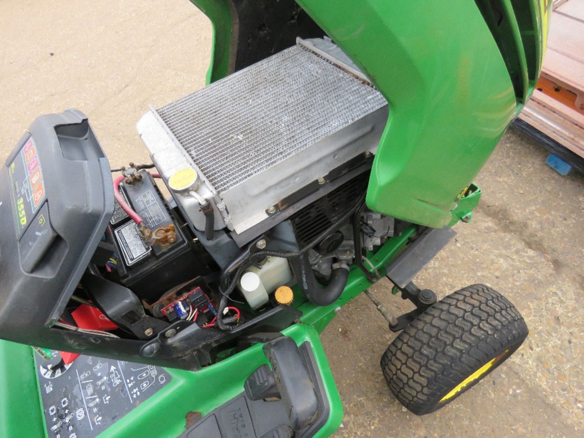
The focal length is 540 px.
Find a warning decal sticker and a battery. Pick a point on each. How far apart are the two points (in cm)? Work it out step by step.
Warning decal sticker: at (27, 184), depth ≈ 92.0 cm
Battery: at (157, 256), depth ≈ 104.4 cm
Gap in the image plane ≈ 23.2 cm
Depth gap = 104.4 - 92.0 = 12.4 cm
Distance = sqrt(gap in the image plane^2 + depth gap^2) = sqrt(23.2^2 + 12.4^2) = 26.3 cm
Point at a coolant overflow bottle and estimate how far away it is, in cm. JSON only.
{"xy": [253, 290], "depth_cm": 111.1}
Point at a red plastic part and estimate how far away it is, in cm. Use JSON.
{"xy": [92, 319], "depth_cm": 98.3}
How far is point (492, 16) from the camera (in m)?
0.872
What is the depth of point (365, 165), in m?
1.110
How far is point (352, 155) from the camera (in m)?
1.095
